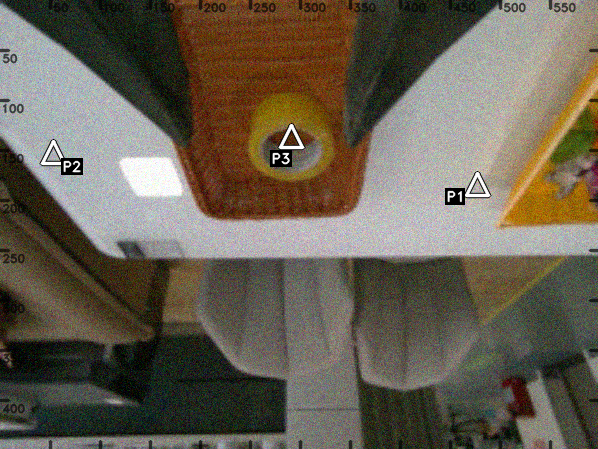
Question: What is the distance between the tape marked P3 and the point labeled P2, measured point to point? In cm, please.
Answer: Approx. 38.4 cm

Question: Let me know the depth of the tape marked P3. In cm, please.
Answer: Approx. 52.5 cm

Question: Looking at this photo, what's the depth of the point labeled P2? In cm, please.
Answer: Approx. 58.6 cm

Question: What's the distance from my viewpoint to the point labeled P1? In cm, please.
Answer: Approx. 64.5 cm

